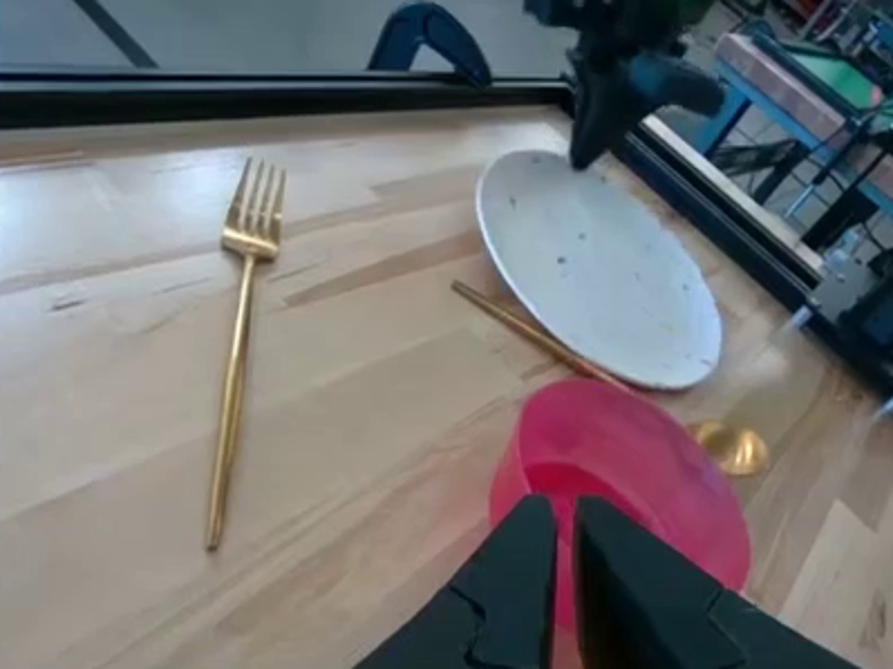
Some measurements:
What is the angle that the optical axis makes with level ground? 36°
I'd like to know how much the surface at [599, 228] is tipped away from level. 5°
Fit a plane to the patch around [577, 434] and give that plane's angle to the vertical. 14°
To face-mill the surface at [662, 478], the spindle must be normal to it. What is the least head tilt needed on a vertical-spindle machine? 80°
